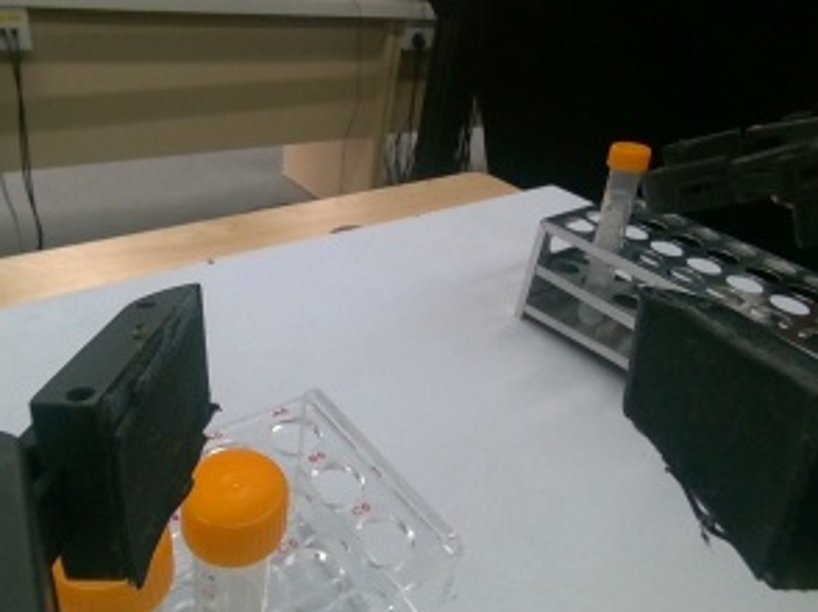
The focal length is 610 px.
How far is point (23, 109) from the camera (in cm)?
132.5
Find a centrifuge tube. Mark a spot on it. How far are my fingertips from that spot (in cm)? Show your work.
Where the fingertips would meet: pixel (411, 348), depth ≈ 11.2 cm
Centrifuge tube: pixel (240, 499), depth ≈ 11.4 cm
Ahead = object depth − fingertip depth = 11.4 − 11.2 = 0.2 cm
Right of the fingertips ≈ -3.2 cm
Down from the fingertips ≈ 2.9 cm
Total distance = √(ahead² + right² + down²) = √(0.2² + (-3.2)² + 2.9²) = 4.3 cm
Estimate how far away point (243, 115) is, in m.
1.59
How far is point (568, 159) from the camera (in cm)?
133.2
